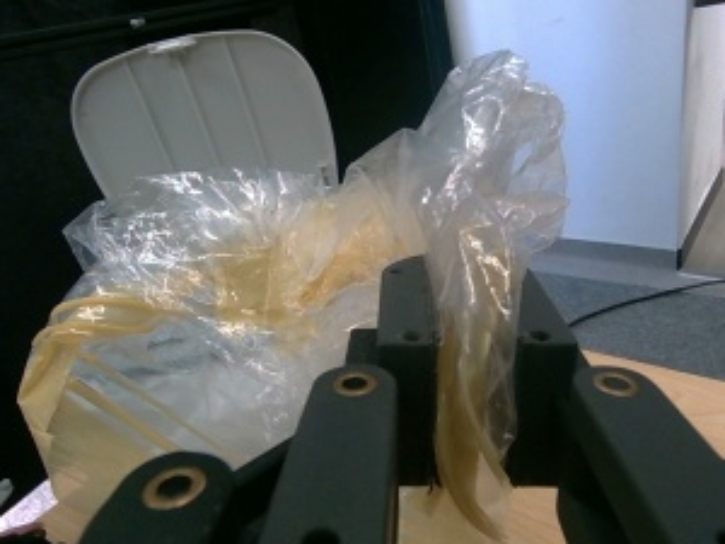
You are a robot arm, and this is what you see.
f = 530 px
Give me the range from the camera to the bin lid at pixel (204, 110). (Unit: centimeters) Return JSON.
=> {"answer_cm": 36.0}
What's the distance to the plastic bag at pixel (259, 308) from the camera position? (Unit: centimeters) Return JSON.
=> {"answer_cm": 18.5}
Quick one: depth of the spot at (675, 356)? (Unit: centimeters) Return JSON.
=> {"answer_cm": 131.7}
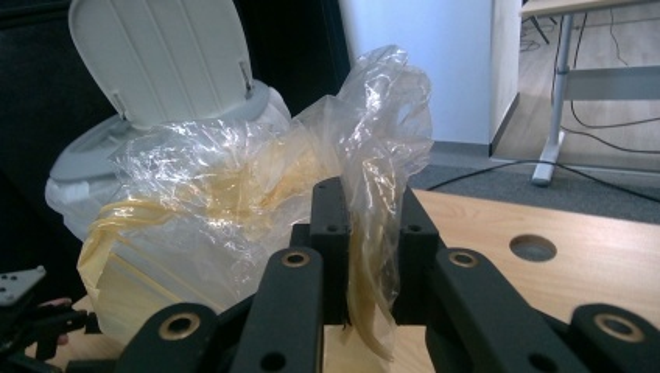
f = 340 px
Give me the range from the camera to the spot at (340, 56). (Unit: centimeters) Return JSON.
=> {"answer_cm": 169.1}
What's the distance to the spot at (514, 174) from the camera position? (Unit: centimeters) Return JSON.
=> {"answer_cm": 156.2}
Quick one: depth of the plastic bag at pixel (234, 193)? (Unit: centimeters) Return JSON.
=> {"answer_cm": 19.1}
